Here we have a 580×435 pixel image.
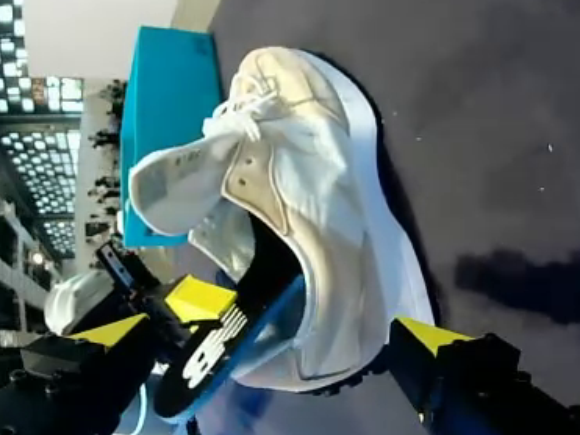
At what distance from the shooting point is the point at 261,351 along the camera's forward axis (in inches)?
6.39

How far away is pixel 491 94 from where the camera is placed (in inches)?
5.87

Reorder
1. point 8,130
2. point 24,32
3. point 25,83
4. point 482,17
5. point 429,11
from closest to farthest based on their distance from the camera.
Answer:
point 482,17 < point 429,11 < point 24,32 < point 25,83 < point 8,130

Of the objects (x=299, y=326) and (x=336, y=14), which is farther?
(x=336, y=14)

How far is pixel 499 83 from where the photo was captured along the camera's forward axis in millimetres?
143

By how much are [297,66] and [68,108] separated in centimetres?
735.1

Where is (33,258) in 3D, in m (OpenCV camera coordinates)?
(-5.835, 1.037, 5.826)

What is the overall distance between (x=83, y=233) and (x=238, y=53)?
6962 millimetres

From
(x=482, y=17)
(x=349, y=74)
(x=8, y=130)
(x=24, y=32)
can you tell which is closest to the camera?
(x=482, y=17)

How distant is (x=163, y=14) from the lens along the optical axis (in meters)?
4.367

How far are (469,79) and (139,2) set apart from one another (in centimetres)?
561.9

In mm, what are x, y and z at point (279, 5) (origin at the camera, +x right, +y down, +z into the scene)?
(-10, -252, 334)

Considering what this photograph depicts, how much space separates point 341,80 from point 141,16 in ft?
18.459

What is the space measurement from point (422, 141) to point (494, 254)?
8.4 cm

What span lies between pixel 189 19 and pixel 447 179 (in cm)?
462.8

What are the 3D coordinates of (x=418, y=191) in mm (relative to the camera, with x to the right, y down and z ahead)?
(83, -16, 202)

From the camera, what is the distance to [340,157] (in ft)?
0.670

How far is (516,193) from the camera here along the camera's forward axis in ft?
0.470

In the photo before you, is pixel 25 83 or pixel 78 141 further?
pixel 78 141

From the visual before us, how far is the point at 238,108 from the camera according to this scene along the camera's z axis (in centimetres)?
23.1

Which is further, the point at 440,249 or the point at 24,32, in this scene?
the point at 24,32

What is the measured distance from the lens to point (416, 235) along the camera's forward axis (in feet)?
0.668

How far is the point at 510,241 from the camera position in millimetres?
147
